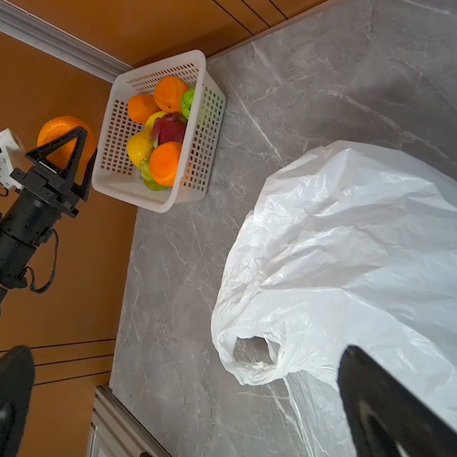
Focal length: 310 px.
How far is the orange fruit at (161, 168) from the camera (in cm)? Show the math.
Real size ~ 6.8 cm
Edge pixels: (158, 183), (168, 142)
Size in the image = sqrt((168 - 158)**2 + (183 - 142)**2) = 42 px
Distance = focal length * real size / size in the image = 310 * 6.8 / 42 = 50.2 cm
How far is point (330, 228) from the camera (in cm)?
26.0
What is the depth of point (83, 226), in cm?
74.1
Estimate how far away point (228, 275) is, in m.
0.367
